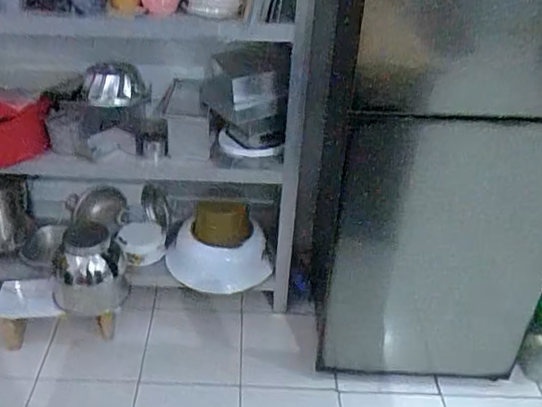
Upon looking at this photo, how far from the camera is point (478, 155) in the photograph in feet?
4.531

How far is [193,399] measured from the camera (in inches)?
62.65

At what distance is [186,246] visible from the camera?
183.9cm

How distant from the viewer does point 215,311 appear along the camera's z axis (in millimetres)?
1825

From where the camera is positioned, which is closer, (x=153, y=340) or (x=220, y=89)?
(x=220, y=89)

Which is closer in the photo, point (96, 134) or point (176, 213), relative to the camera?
point (96, 134)

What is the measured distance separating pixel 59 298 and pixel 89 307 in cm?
10.2

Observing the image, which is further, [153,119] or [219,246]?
[219,246]

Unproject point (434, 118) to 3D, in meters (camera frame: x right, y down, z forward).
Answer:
(0.368, -0.192, 1.301)

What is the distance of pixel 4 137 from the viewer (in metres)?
1.601

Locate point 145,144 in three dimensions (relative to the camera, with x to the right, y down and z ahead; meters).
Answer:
(-0.358, -0.168, 1.585)

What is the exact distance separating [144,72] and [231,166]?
1.218 feet

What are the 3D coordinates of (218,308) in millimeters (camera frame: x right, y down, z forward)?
(-173, 343, 1827)

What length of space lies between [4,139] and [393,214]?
1.156 m

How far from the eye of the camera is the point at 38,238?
1.838 m

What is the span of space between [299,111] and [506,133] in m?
0.515

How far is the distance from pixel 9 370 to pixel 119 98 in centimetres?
86.5

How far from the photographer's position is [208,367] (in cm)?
169.8

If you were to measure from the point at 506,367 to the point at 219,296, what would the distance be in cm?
88.6

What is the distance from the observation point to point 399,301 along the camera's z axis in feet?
5.701

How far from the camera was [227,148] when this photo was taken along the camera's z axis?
66.68 inches
